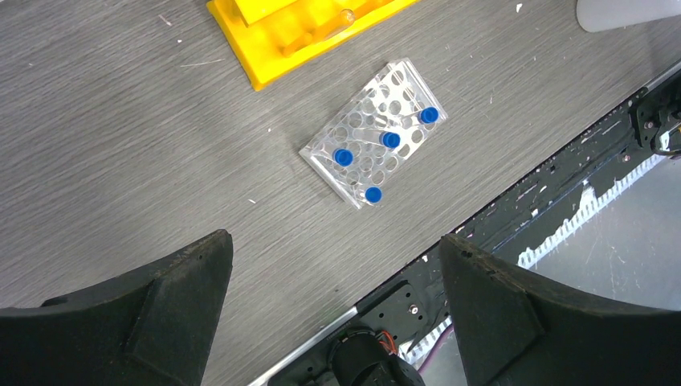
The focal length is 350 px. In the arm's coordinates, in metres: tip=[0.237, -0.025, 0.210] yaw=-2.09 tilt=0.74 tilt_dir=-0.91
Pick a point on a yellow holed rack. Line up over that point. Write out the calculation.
Yellow holed rack: at (279, 31)
Going straight down, the gripper lands at: (268, 175)
Offset right in the picture ≈ 0.011 m
Offset up in the picture ≈ 0.125 m
Picture right, in the arm's axes = (cos(yaw), sin(yaw)) = (cos(-2.09), sin(-2.09)) = (-0.496, -0.868)
Picture up, in the arm's axes = (-sin(yaw), cos(yaw)) = (0.868, -0.496)
Move = offset right * picture right + offset up * picture up = 0.011 * (-0.496, -0.868) + 0.125 * (0.868, -0.496) = (0.103, -0.072) m
Goal = tip + move = (0.237, -0.025) + (0.103, -0.072) = (0.340, -0.097) m
Distance to move = sqrt(0.103^2 + (-0.072)^2) = 0.126 m
Lined up already (within 0.02 m)? 0.126 >= 0.02, so no
